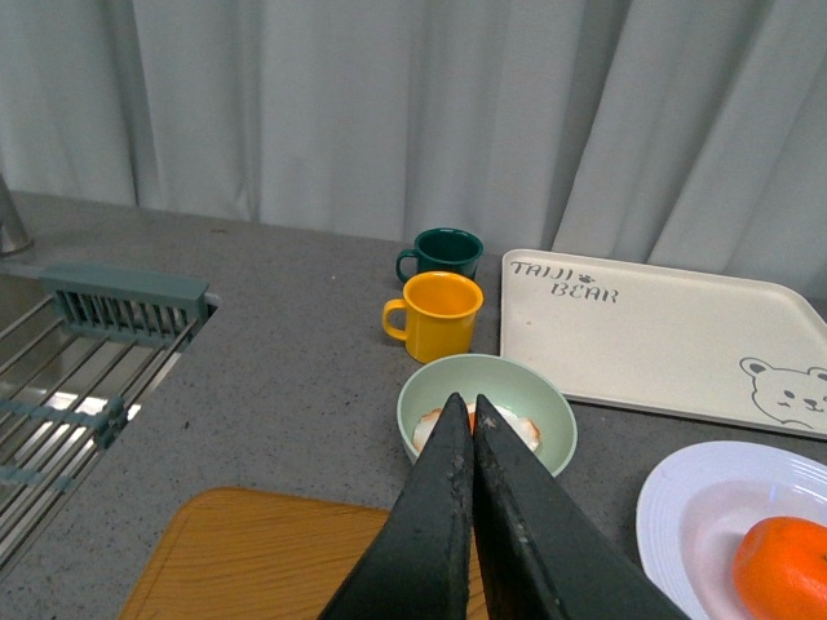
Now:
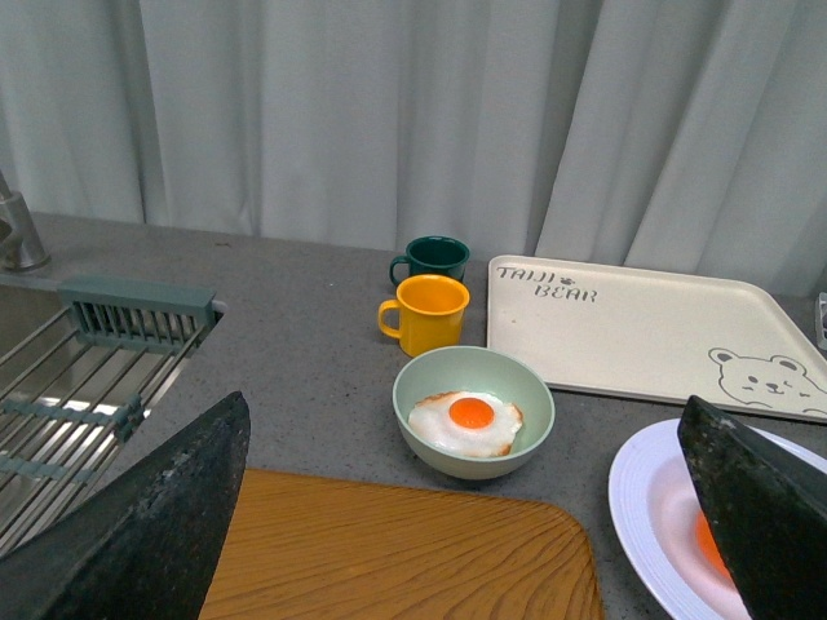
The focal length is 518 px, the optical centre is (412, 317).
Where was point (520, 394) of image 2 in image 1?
[536, 409]
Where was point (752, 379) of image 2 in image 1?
[788, 393]
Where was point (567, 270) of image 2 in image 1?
[587, 267]
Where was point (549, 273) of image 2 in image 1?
[567, 269]
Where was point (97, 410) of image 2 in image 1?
[82, 406]
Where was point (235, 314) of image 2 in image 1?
[229, 309]
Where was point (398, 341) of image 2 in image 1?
[404, 343]
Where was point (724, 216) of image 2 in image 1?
[759, 213]
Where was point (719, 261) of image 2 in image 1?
[750, 261]
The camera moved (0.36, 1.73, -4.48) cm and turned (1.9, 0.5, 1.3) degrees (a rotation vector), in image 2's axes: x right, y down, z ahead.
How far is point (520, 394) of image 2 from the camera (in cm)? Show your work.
Same point in image 1: (536, 409)
Lens distortion: small
Corrected for the turn = (536, 409) rotated by (-1.9, -0.5, -1.3) degrees = (534, 424)
Shift in y = 424 - 394 = 30 px
Pixels from centre = 424 - 317 = 107 px
Depth = (focal length * move down - pixels from centre * move ahead) / shift = (518 * 1.73 - 107 * (-4.48)) / 30 = (896.14 - (-479.36)) / 30 = 1375.5 / 30 = 45.9 cm
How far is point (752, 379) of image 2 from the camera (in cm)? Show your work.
Same point in image 1: (788, 393)
Lens distortion: small
Corrected for the turn = (788, 393) rotated by (-1.9, -0.5, -1.3) degrees = (785, 402)
Shift in x = 785 - 752 = 33 px
Pixels from centre = 785 - 412 = 373 px
Depth = (focal length * move right - pixels from centre * move ahead) / shift = (518 * 0.36 - 373 * (-4.48)) / 33 = (186.48 - (-1671.04)) / 33 = 1857.52 / 33 = 56.3 cm
